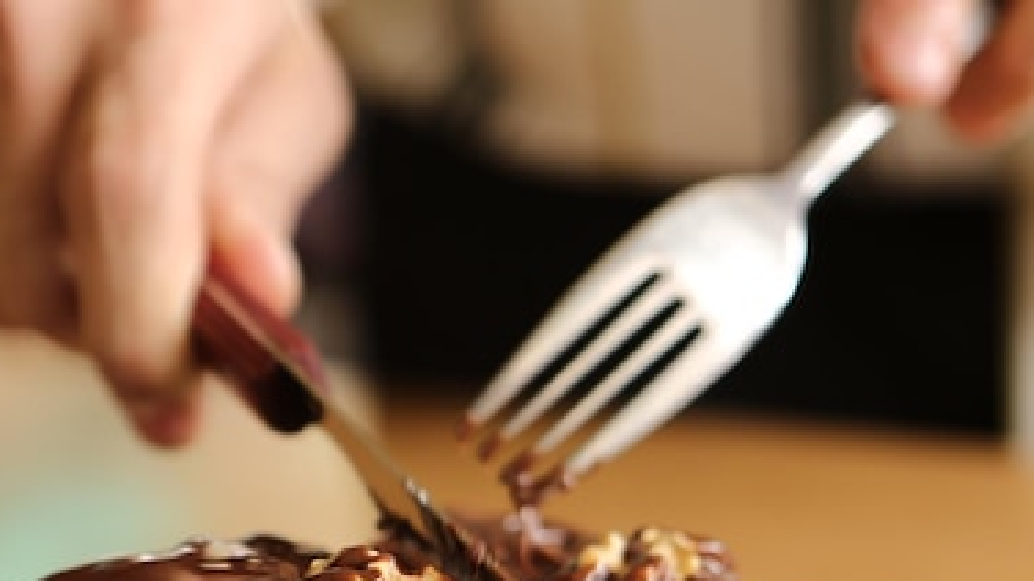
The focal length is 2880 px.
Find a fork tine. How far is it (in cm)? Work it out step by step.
Pixel: (603, 433)
Opposite edges: (518, 494), (702, 329)
Span in the image = sqrt((702 - 518)^2 + (494 - 329)^2) = 247 px
True span: about 4.2 cm
Depth = focal length * true span / span in the image = 2880 * 4.2 / 247 = 49.0 cm
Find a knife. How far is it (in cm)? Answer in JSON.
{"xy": [391, 488], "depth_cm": 43.3}
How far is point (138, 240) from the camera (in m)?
0.505
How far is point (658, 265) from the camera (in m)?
0.500
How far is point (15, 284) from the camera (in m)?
0.561
